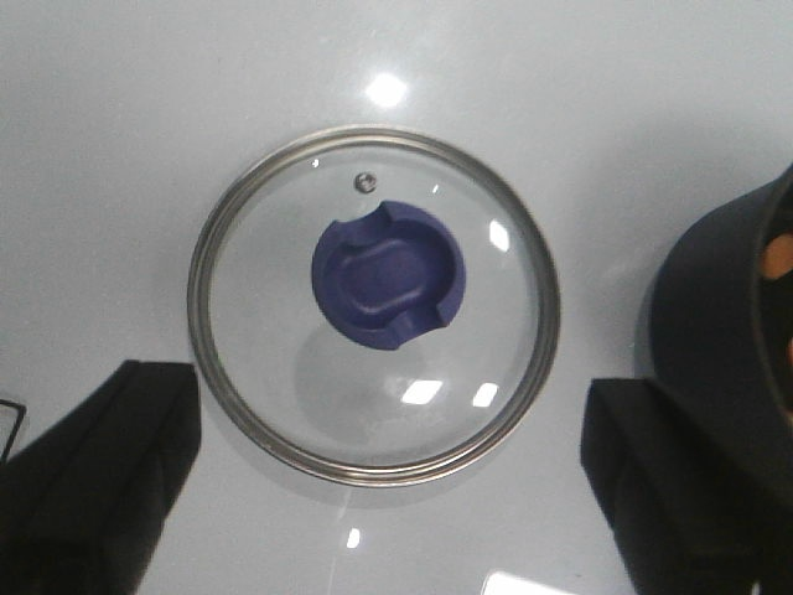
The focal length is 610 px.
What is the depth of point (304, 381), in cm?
28.5
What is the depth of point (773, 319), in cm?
31.3
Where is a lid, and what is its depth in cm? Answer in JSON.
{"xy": [373, 294], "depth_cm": 24.7}
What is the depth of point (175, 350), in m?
0.280
